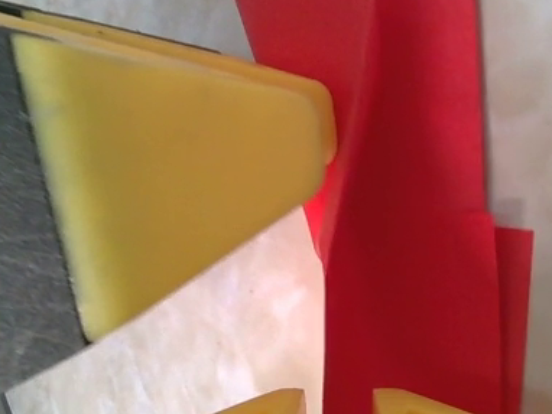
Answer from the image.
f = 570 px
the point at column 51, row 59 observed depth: 60 mm
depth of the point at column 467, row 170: 94 mm
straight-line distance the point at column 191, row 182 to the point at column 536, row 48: 58 mm
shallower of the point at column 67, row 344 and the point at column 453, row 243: the point at column 67, row 344
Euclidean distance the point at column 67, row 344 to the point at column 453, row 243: 62 mm
